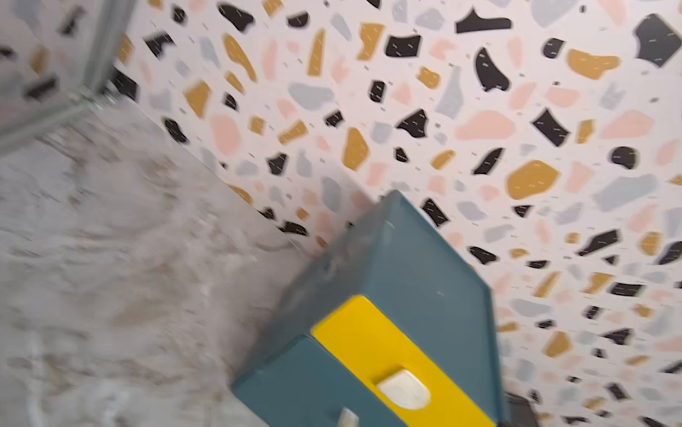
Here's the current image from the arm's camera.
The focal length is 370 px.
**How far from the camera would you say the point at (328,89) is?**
About 0.521m.

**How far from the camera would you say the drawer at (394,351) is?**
About 0.302m.

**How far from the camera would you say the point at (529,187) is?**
About 0.555m.

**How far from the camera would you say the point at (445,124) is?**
About 0.525m.

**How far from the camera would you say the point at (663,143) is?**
About 0.502m.

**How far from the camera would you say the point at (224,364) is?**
About 0.415m.

